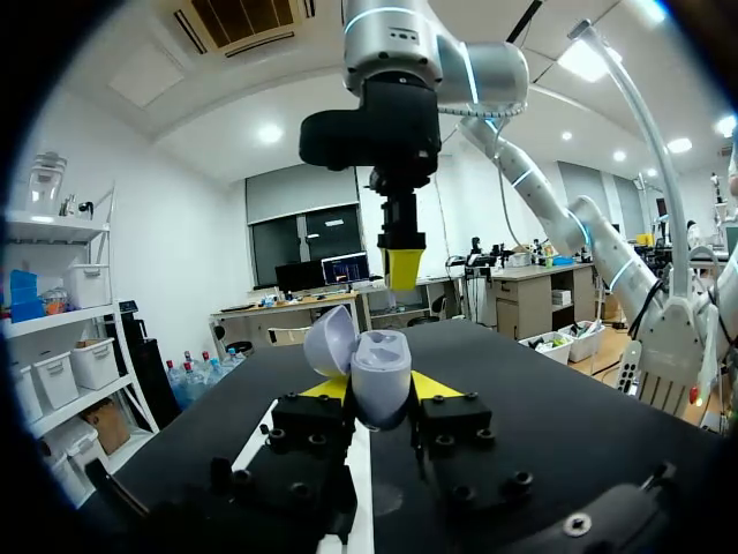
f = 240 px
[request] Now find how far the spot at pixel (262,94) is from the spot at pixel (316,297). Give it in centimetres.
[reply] Somewhere around 199.4 centimetres.
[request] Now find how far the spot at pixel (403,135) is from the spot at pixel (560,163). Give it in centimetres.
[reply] Somewhere around 457.9 centimetres.
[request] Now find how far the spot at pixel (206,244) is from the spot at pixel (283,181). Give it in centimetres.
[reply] Somewhere around 132.9 centimetres.
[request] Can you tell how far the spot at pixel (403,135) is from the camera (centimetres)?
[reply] About 15.5 centimetres.
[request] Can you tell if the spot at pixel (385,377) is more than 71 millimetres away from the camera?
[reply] Yes.
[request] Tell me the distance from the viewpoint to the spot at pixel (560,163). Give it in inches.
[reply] Roughly 115.5 inches.
